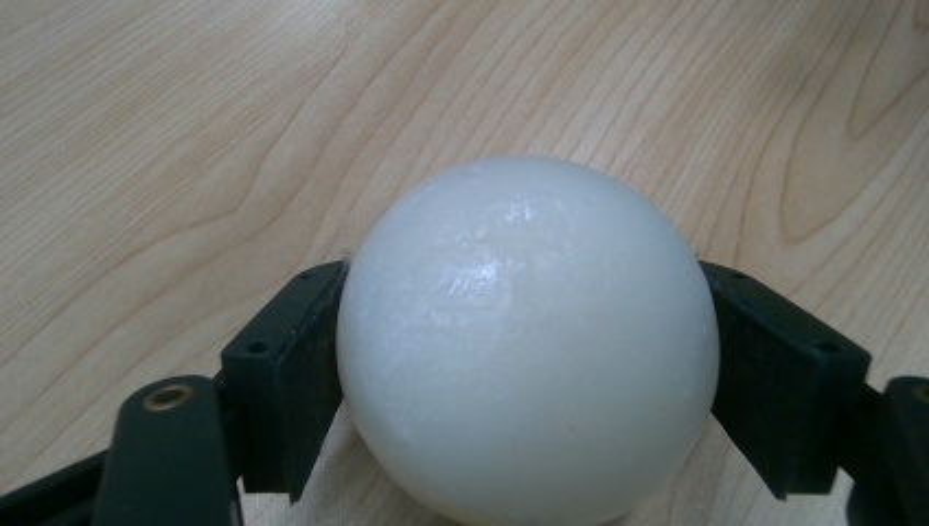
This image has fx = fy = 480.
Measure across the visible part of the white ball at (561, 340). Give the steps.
Real span ≈ 6.0 cm
Opposite edges: (338, 340), (717, 340)
Span in the image = 717 - 338 = 379 px
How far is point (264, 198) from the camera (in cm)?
12.5
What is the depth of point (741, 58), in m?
0.139
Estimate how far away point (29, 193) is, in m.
0.127
